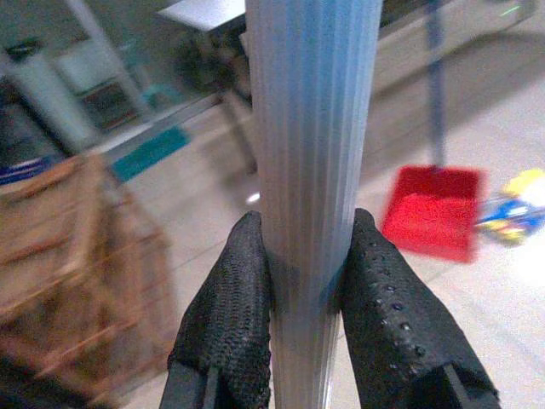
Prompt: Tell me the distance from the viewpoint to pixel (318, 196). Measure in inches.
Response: 2.6 in

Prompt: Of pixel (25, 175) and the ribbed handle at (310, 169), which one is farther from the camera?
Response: Pixel (25, 175)

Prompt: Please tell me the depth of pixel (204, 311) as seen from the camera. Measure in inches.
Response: 2.4 in

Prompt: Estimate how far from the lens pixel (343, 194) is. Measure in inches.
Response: 2.6 in

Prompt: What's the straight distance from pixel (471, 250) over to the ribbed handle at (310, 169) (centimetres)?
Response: 103.3 cm

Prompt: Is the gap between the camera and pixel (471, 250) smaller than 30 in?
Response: No

